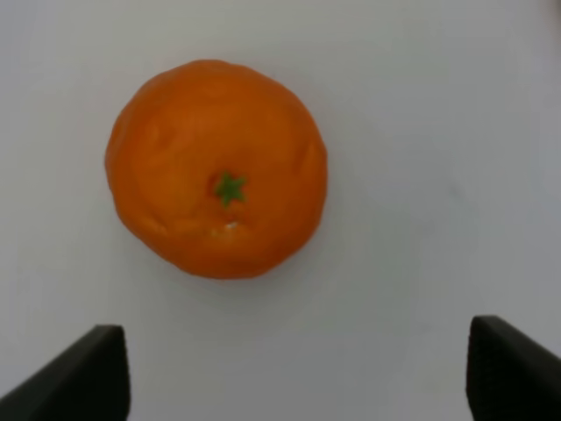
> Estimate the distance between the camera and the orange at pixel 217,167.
15.1 cm.
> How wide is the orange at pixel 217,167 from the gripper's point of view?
6.9 cm.
